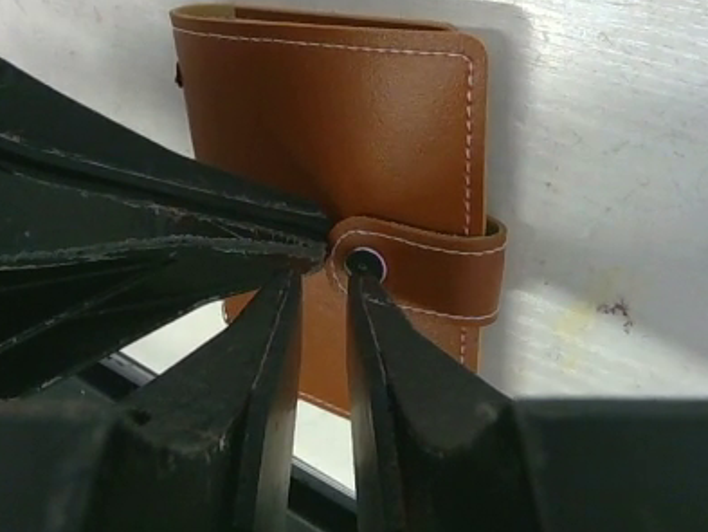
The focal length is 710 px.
farther from lens, pixel (399,417) or pixel (595,336)	pixel (595,336)
Euclidean pixel (433,56)–pixel (319,74) (centimeters)	2.6
true distance pixel (674,300) to pixel (399,417) (centimeters)	9.0
sensor-to-pixel (319,74) distance (centimeters)	14.6
